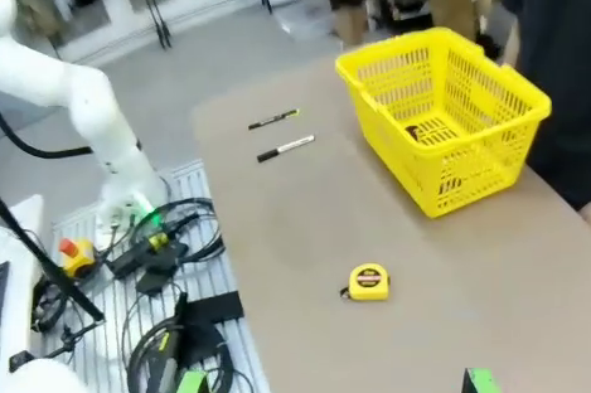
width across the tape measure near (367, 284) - 6 cm
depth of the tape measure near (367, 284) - 70 cm
